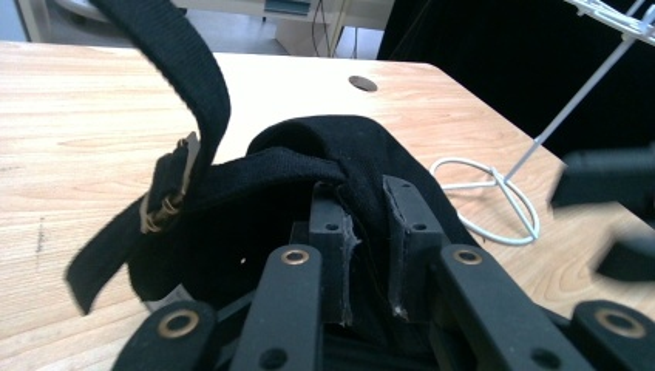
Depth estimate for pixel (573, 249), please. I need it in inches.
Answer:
around 14.5 in
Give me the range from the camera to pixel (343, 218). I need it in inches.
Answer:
around 3.5 in
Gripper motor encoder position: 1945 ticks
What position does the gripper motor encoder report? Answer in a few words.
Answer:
1945 ticks
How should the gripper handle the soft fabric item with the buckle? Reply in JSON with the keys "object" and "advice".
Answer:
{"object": "soft fabric item with a buckle", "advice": "Grip a fold of the cloth firmly and keep the strap from snagging."}
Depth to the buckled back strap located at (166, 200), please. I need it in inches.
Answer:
around 3.3 in
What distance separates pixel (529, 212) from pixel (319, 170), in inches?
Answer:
around 15.4 in
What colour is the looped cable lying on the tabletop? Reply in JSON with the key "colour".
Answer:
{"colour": "white"}
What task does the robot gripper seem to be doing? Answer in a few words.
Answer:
Grasping a soft fabric item
